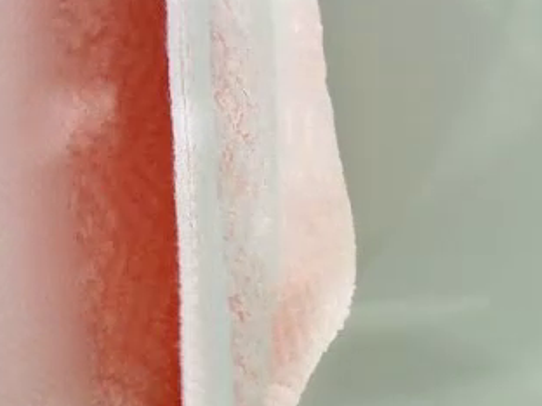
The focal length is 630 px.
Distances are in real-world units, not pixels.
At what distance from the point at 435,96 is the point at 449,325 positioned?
0.596 feet

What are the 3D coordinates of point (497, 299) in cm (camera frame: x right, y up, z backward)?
(18.4, -7.4, -48.3)

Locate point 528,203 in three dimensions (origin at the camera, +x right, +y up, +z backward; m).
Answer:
(0.204, 0.004, -0.472)

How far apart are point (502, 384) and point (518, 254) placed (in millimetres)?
111

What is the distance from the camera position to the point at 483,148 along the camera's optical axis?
47.1 cm

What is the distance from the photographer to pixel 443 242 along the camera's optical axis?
1.583 feet

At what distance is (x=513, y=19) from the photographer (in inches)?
17.98

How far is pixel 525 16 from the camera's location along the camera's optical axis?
17.90 inches

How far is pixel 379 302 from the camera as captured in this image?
1.617ft

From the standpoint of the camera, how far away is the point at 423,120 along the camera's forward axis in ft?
1.554

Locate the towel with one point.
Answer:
(85, 214)

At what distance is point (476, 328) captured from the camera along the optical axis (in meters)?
0.487

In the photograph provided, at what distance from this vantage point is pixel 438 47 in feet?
1.528
